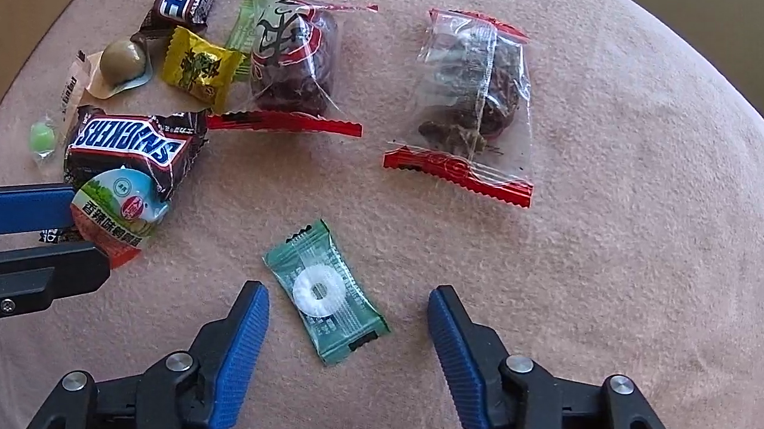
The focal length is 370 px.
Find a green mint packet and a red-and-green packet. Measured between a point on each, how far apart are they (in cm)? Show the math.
Green mint packet: pixel (325, 293), depth ≈ 12.1 cm
Red-and-green packet: pixel (122, 210), depth ≈ 11.7 cm
Gap in the image plane ≈ 8.0 cm
Depth gap = 12.1 - 11.7 = 0.4 cm
Straight-line distance = √(gap in the image plane² + depth gap²) = √(8.0² + 0.4²) = 8.0 cm
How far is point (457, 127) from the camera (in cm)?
12.1
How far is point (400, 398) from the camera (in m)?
0.111
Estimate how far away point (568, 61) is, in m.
0.143
